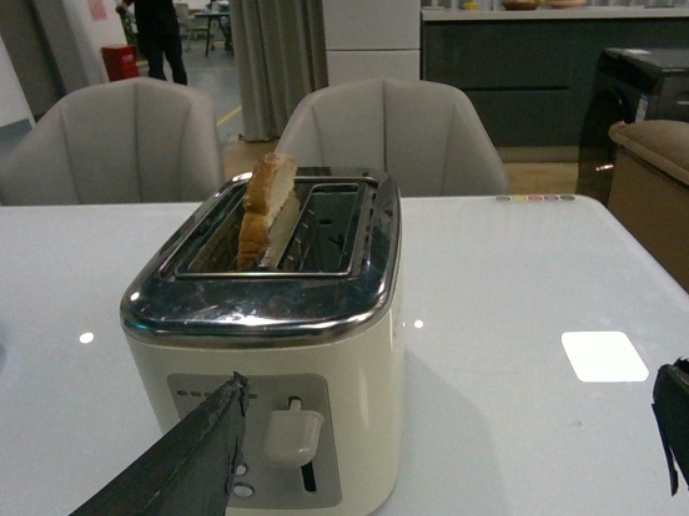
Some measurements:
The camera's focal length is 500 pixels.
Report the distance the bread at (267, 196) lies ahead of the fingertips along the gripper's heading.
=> ~8.8 inches
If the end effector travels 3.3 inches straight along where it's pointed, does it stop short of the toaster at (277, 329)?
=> Yes
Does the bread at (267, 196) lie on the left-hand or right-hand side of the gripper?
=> Left
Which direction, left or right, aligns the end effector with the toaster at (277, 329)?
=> Left
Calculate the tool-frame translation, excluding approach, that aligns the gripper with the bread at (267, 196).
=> 3.4 inches left, 1.9 inches down
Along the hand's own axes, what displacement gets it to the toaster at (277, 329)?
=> 2.5 inches left, 2.9 inches down, 4.6 inches forward
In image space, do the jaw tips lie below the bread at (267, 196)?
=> Yes
